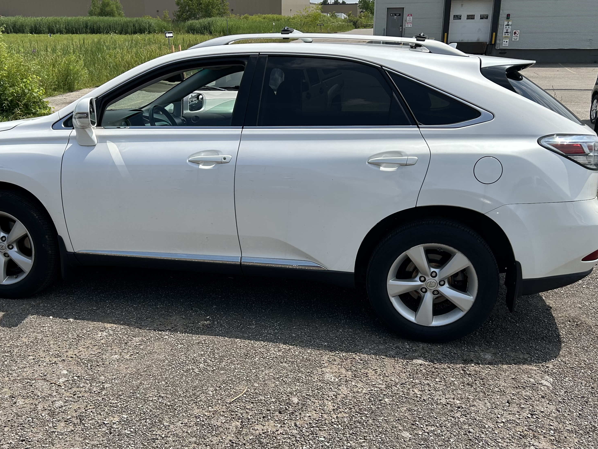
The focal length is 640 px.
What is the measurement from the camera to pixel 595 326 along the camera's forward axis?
439 cm

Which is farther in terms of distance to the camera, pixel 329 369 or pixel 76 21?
pixel 76 21

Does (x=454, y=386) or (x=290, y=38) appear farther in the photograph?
(x=290, y=38)

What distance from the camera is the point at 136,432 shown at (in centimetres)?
304

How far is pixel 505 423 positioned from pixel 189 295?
95.1 inches

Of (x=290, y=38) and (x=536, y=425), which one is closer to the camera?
(x=536, y=425)

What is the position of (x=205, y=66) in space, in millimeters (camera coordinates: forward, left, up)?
(4258, 620, 1043)

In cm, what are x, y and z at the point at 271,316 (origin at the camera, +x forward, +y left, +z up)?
(438, 19, -63)

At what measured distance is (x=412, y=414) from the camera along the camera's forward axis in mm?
3269

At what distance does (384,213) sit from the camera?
12.5ft

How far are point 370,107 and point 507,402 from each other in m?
1.87

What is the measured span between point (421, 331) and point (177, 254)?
1642mm

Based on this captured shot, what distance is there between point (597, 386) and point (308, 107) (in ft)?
7.62

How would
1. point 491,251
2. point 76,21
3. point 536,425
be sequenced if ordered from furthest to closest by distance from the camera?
1. point 76,21
2. point 491,251
3. point 536,425

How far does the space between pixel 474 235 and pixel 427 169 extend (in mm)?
478

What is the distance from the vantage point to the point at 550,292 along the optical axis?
496 centimetres

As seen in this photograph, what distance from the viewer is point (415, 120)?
3.90 meters

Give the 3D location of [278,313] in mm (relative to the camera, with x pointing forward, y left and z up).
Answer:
(4434, 142, -620)

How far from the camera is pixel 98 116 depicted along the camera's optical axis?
14.1 feet

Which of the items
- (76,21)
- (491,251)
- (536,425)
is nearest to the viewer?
(536,425)

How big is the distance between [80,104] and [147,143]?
0.52 m

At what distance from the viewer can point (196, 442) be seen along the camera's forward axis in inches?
117

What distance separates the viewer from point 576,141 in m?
3.75
